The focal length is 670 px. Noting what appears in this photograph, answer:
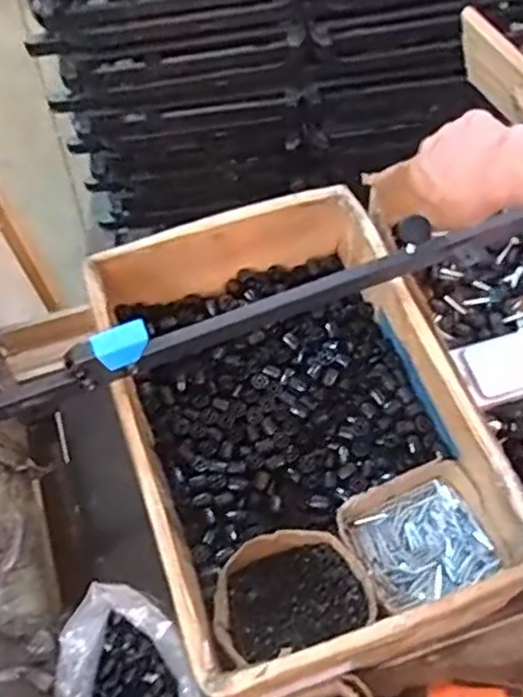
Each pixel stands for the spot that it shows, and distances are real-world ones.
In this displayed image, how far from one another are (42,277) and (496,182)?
108.5 centimetres

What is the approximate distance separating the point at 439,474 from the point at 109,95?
114.1 cm

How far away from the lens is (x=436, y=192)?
1.998ft

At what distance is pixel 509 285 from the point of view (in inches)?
37.48

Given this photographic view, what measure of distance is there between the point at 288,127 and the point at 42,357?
2.810 feet

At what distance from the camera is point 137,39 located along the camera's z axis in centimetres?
141.2

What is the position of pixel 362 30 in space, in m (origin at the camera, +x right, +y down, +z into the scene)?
(0.212, -0.654, 1.447)

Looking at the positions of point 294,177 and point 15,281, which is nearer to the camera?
point 15,281

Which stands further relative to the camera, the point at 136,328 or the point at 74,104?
the point at 74,104

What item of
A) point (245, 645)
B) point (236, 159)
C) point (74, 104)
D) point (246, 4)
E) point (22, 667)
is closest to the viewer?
point (22, 667)

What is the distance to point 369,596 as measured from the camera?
2.251 feet

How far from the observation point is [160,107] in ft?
5.061

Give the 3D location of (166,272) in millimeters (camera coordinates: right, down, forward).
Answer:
(-119, -94, 872)

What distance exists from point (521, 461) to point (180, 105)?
1.123m

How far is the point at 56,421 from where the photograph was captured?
94.5cm

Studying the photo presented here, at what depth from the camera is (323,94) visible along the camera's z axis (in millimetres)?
1529

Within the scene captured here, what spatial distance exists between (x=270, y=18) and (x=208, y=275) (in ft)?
2.415

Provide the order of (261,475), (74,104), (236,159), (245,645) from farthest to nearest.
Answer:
(236,159), (74,104), (261,475), (245,645)

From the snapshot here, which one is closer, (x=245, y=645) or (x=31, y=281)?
(x=245, y=645)

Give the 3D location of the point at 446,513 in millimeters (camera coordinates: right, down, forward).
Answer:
(214, 191, 757)

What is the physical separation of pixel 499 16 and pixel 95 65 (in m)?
0.903

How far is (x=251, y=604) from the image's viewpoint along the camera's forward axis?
72.9cm

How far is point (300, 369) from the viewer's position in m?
0.872
